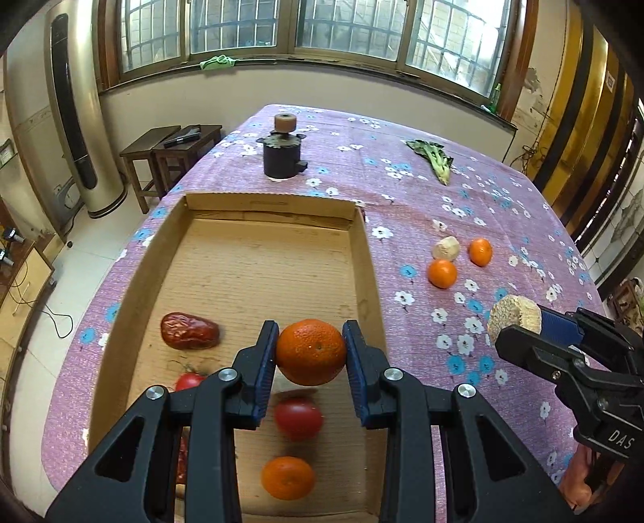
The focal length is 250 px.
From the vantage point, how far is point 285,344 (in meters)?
0.103

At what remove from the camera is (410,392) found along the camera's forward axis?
67 mm

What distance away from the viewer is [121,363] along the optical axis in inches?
5.65

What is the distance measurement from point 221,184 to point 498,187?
2.032 feet

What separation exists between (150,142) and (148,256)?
1.354m

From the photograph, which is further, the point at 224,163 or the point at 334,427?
the point at 224,163

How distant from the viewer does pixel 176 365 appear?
168mm

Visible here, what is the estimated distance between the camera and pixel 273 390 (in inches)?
6.62

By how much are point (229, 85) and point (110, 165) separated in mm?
1049

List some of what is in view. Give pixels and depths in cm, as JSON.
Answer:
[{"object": "red date", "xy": [189, 331], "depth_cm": 16.4}, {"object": "cardboard box", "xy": [265, 209], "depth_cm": 27.3}]

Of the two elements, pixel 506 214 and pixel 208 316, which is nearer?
pixel 208 316

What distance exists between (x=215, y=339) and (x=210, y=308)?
3.5 centimetres

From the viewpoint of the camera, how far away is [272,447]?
139 mm

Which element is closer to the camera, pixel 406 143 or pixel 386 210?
pixel 386 210

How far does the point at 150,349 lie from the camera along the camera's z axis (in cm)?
17.2

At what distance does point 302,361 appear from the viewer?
9.9cm

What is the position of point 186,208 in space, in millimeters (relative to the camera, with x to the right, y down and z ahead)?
(-145, -64, 261)

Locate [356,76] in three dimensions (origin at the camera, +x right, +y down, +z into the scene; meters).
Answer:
(0.234, -0.948, 0.980)
